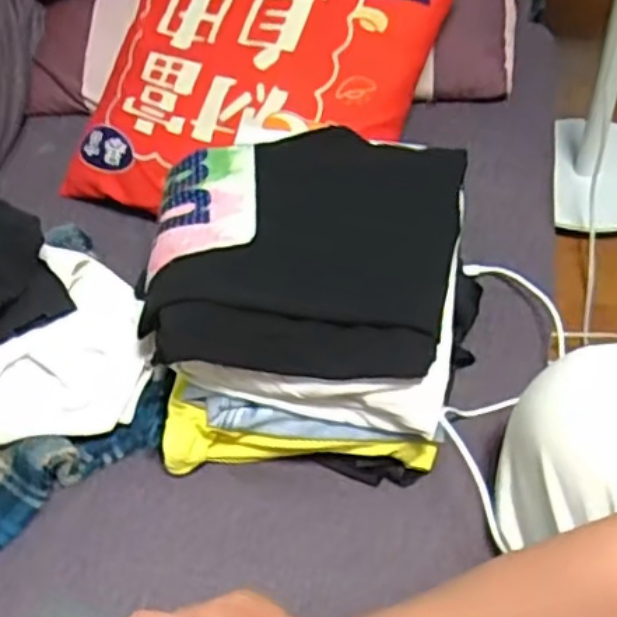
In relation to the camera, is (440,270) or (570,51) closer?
(440,270)

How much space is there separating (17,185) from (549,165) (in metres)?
0.62

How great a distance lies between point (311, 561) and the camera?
1.955ft

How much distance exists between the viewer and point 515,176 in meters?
0.86

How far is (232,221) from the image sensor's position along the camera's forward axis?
2.118 feet

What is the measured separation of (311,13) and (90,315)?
0.37m

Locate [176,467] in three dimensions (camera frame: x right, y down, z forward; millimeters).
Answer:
(-108, 131, 645)

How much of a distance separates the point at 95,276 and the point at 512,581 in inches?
19.11

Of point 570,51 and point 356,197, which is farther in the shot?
point 570,51

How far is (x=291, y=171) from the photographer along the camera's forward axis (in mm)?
666

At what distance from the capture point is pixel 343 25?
79.3cm

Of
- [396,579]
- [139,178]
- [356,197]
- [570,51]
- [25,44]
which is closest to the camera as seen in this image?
[396,579]

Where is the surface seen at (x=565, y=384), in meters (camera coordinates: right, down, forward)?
(0.170, 0.051, 0.533)

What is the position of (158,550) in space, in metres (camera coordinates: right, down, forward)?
(-0.116, 0.187, 0.607)

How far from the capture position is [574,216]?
1.41 m

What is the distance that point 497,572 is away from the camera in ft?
1.44

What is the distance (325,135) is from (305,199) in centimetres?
9.5

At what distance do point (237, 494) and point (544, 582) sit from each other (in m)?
0.30

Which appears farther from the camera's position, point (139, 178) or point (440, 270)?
point (139, 178)

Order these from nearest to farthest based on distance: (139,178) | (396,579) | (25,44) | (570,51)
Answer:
1. (396,579)
2. (139,178)
3. (25,44)
4. (570,51)

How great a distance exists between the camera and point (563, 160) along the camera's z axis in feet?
4.83

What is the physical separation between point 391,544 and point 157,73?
54.2cm

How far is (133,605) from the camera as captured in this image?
583 mm
